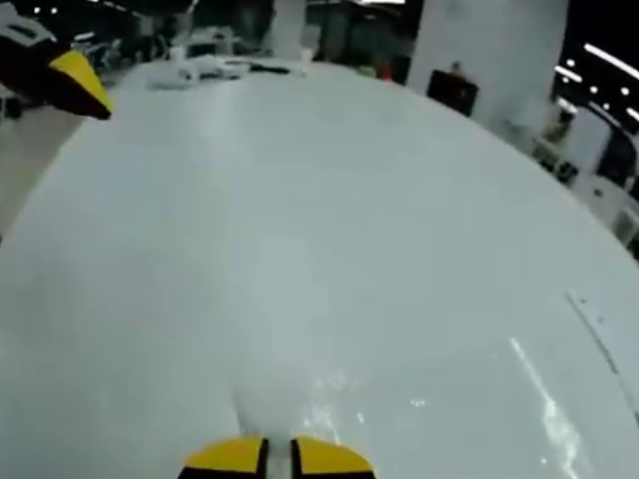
the spot at pixel [228, 116] distance from lens (m) = 0.499
dist the spot at pixel [258, 45] to the spot at pixel [30, 425] (m) = 5.298
d(the spot at pixel [518, 191], the spot at pixel [228, 116]) (m) = 0.551
proximity winner the spot at pixel [518, 191] vs the spot at pixel [258, 45] = spot at pixel [518, 191]
